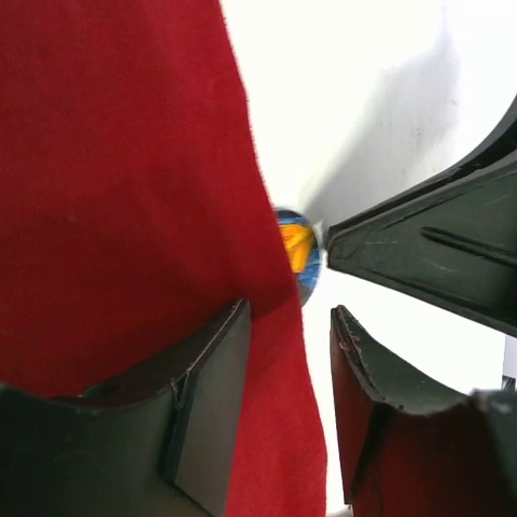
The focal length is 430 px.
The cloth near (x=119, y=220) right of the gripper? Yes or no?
no
